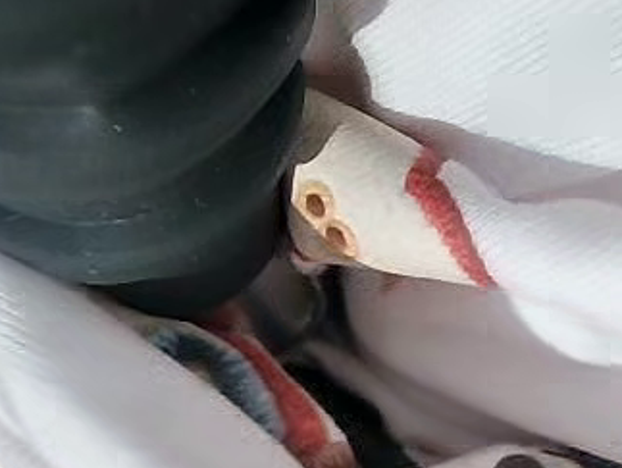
What's the distance from my viewpoint to the point at <478, 33>? 2.5 inches
What distance separates the point at <609, 135> from the point at <478, 33>? 0.7 inches
How distant is the point at <422, 130> from the point at <133, 276>? 1.5 inches
Can you estimate how far the point at <83, 166> is from the point at <77, 372>? 0.9 inches
